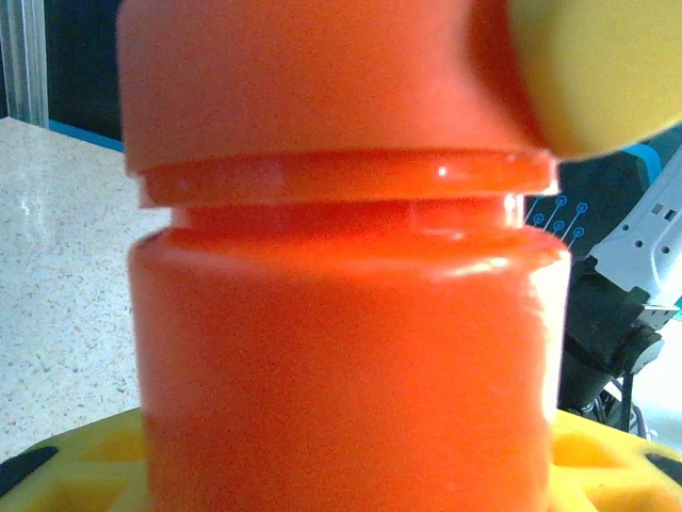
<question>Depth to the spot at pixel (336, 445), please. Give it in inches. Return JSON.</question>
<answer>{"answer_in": 1.8}</answer>
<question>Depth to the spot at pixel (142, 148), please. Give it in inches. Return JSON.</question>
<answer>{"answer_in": 1.9}</answer>
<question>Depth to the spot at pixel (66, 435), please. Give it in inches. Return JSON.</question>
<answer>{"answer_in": 2.6}</answer>
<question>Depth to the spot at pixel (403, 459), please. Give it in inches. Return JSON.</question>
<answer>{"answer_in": 1.8}</answer>
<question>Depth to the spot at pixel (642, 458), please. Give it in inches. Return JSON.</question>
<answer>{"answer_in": 2.4}</answer>
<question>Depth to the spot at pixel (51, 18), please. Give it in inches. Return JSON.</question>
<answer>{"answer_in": 23.2}</answer>
